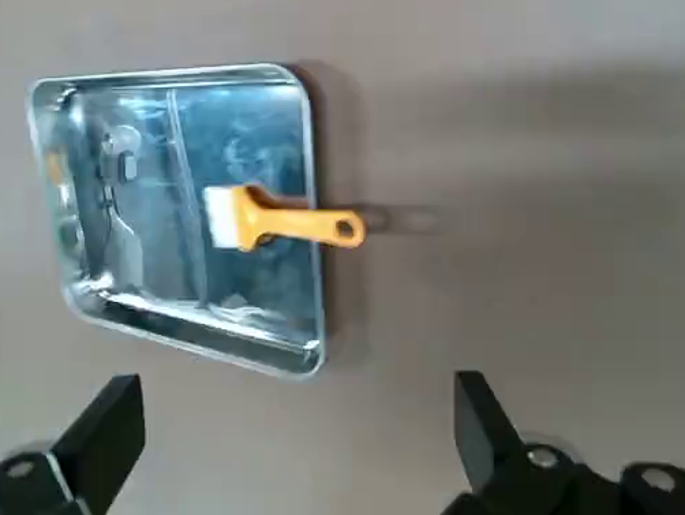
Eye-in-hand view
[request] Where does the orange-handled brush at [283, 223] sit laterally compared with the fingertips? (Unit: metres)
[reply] My estimate is 0.022 metres left.
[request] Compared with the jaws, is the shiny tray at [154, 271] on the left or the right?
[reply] Easy: left.
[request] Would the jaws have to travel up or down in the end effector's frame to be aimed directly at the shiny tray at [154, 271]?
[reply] Move the gripper down.
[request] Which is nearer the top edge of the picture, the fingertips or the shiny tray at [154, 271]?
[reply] The shiny tray at [154, 271] is nearer the top of the picture than the fingertips.
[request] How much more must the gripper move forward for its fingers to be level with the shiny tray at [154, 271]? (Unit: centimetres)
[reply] It's 27.1 centimetres.
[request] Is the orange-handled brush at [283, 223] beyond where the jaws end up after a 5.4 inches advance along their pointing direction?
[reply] Yes.
